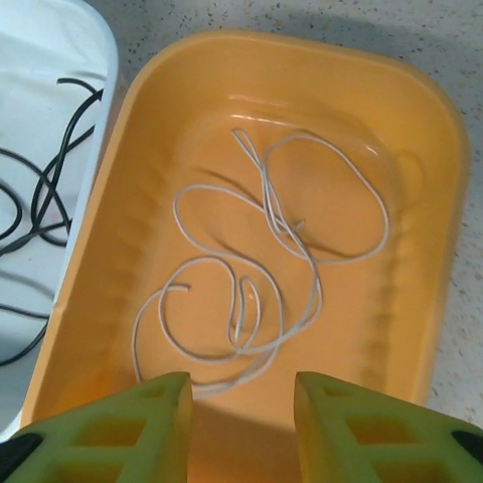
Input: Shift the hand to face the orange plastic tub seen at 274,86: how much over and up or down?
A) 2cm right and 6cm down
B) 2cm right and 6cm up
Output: B)
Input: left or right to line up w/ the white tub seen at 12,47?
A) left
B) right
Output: A)
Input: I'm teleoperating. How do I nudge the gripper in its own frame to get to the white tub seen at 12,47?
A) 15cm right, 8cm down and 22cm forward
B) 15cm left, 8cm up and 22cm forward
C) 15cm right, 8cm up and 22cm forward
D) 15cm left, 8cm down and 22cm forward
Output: B)
